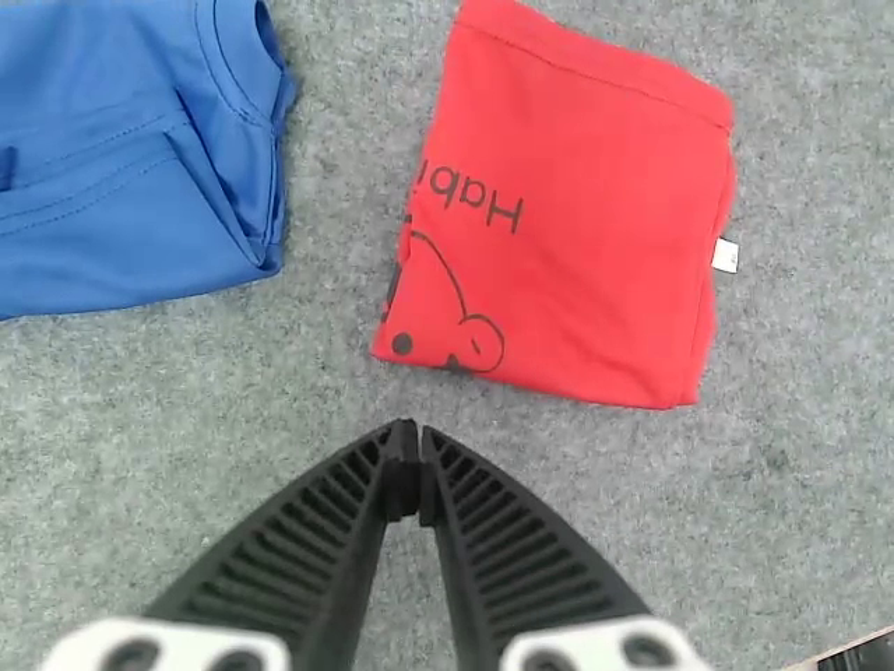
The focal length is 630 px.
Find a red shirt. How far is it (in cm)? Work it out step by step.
Pixel: (567, 208)
Opposite edges: (531, 388), (615, 46)
Size in the image = sqrt((615 - 531)^2 + (388 - 46)^2) = 352 px
Real size: about 16.2 cm
Depth = focal length * real size / size in the image = 630 * 16.2 / 352 = 29.0 cm
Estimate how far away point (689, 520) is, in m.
0.316
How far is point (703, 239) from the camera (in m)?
0.294
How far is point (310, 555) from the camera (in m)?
0.092
